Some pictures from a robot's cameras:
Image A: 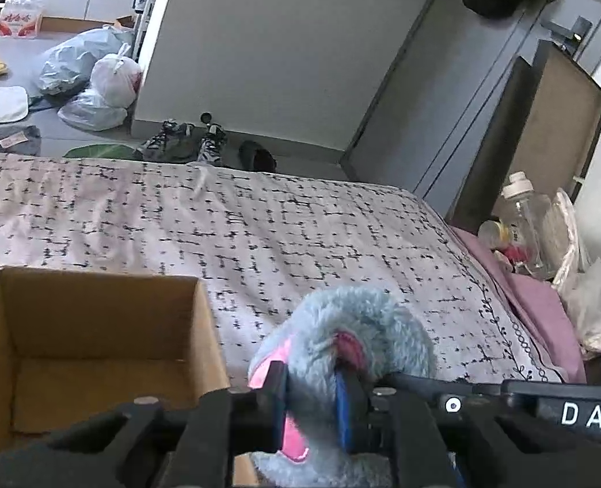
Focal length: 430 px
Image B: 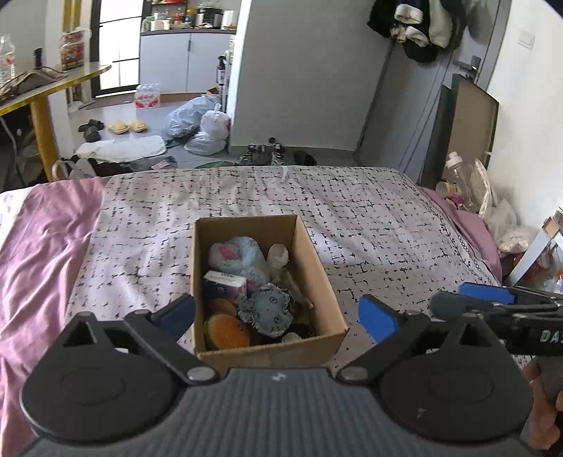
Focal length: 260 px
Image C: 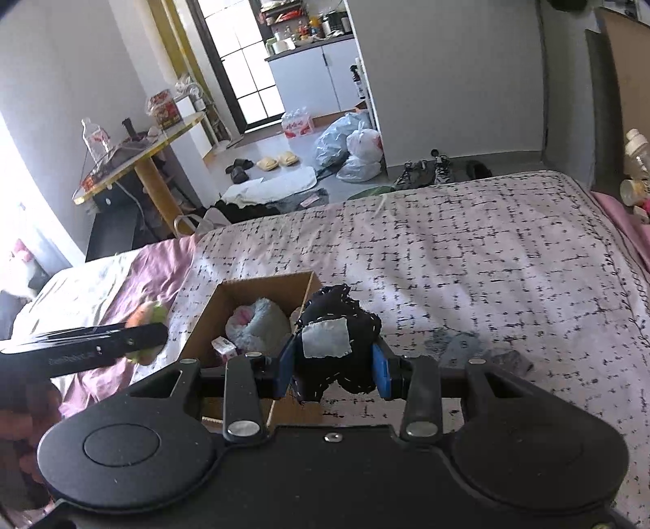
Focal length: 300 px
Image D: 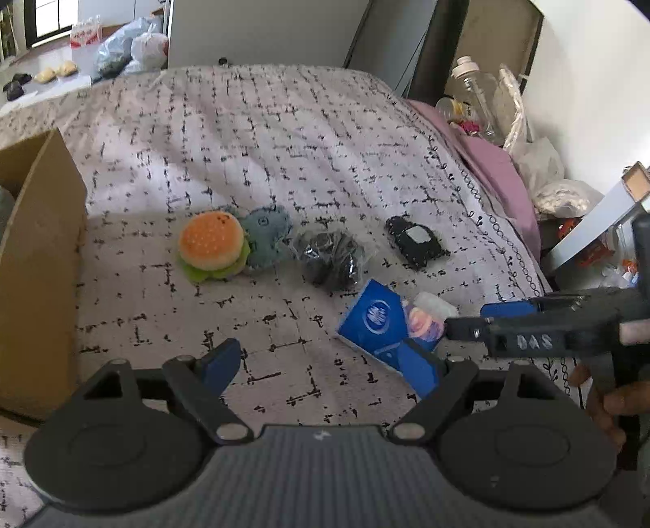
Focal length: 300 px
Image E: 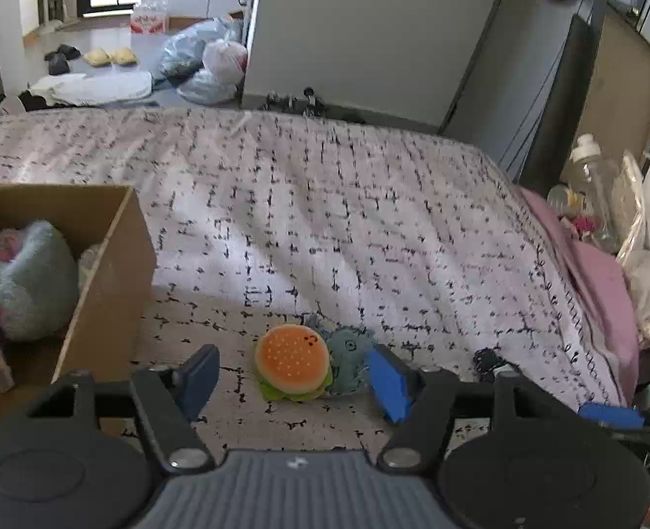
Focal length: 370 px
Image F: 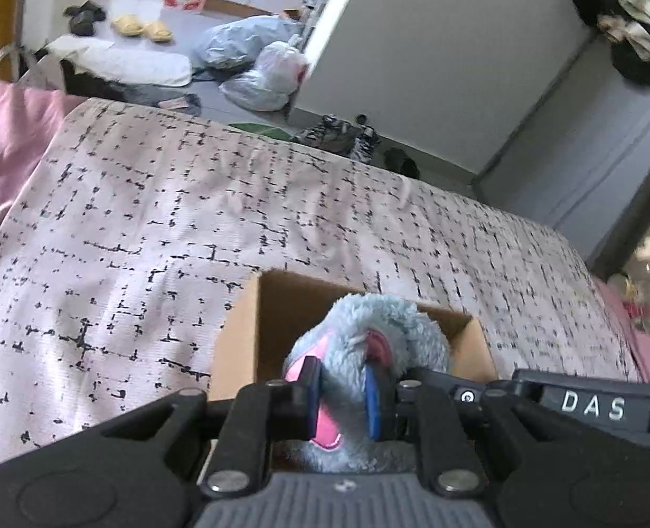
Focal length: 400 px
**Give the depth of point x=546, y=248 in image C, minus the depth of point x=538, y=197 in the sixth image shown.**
-1006 mm

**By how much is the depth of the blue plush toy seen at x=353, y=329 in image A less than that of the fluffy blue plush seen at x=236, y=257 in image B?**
202 mm

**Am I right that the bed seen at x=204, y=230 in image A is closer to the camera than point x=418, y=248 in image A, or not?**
Yes

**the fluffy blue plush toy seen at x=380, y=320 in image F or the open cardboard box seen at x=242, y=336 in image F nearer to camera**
The fluffy blue plush toy

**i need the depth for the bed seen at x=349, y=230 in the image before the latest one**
400 mm

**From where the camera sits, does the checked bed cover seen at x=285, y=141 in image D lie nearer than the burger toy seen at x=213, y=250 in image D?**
No

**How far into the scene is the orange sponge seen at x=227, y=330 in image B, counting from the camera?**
294 mm

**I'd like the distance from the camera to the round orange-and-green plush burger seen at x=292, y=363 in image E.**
245 mm

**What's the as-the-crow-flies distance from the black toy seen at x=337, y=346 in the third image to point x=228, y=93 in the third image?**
3498 mm

